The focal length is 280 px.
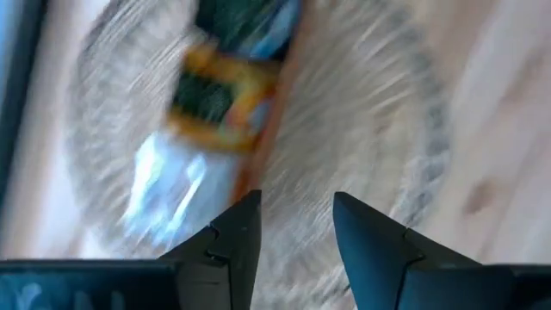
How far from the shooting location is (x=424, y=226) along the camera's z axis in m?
0.282

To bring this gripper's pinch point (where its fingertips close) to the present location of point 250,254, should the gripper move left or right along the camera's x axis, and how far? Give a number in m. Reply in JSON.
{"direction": "left", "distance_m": 0.018}

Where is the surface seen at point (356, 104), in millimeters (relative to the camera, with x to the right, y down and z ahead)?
(77, -52, 270)

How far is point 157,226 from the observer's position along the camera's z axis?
21.5 centimetres

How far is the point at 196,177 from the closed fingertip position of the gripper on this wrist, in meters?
0.124

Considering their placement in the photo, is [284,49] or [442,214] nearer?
[284,49]

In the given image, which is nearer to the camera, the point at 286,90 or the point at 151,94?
the point at 286,90

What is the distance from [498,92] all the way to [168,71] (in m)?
0.320

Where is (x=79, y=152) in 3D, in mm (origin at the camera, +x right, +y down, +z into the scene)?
(-207, -5, 289)

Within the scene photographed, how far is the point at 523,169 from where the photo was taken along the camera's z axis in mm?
271

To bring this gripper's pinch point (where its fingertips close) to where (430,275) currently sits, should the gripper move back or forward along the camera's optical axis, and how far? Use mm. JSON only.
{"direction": "back", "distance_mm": 57}

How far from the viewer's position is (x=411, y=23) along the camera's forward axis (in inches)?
10.27

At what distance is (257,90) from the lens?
227 mm

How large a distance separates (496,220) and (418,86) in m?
0.157

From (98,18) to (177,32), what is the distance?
0.265ft

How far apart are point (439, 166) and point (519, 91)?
0.334ft

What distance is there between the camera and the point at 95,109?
28.2 centimetres

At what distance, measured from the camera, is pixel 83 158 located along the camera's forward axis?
0.289 meters

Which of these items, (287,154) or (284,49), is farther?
(287,154)

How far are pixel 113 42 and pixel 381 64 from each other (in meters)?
0.263

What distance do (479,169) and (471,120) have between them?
49 mm

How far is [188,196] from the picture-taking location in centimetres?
21.2

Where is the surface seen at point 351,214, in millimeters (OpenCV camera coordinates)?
(23, 18, 87)

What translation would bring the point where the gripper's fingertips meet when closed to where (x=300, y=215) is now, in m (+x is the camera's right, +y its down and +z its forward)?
(0.013, 0.040, 0.174)

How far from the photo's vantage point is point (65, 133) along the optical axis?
0.942 ft
